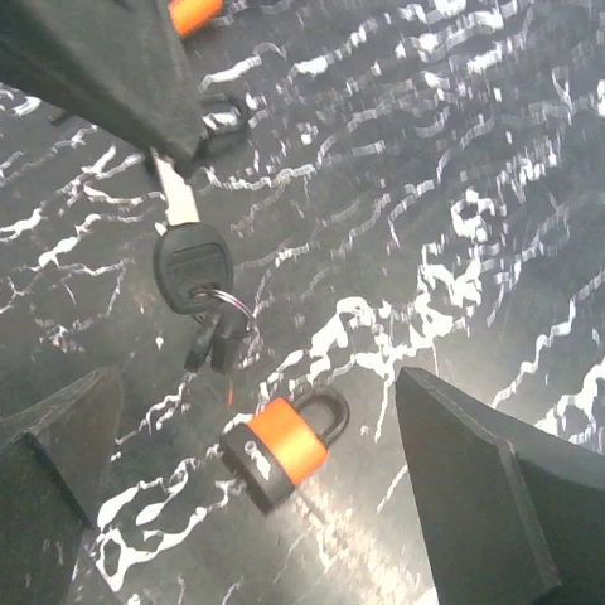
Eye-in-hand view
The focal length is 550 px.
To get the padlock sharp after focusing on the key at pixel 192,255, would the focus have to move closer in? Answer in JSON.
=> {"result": "no"}
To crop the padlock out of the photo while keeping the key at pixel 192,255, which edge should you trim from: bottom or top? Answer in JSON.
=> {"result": "bottom"}
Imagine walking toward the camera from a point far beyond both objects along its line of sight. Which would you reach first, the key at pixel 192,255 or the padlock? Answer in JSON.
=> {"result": "the padlock"}
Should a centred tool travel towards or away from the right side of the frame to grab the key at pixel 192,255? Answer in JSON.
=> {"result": "away from"}
